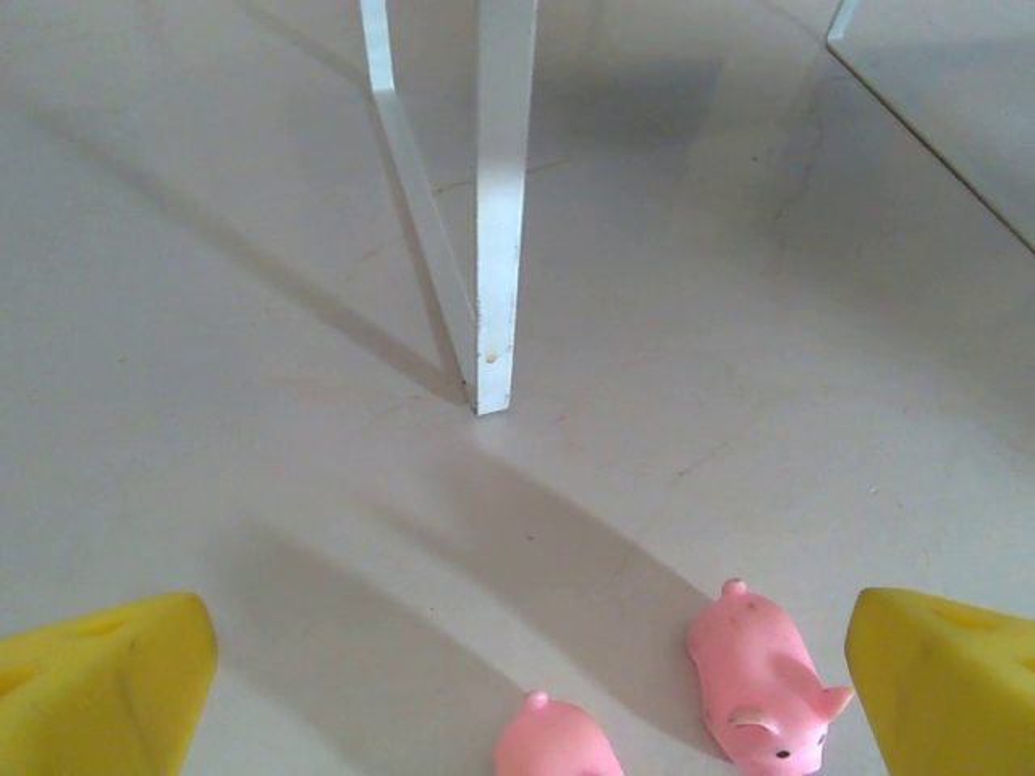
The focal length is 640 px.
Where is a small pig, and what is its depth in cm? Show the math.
Position in the image: (770, 710)
Edges: (710, 730), (804, 648)
Apparent size = √((804 − 710)² + (730 − 648)²) = 125 px
Actual size ≈ 3.2 cm
Depth = focal length × actual size / apparent size = 640 × 3.2 / 125 = 16.4 cm
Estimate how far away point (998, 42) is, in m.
0.41
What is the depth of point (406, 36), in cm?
36.0
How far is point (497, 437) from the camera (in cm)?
22.1
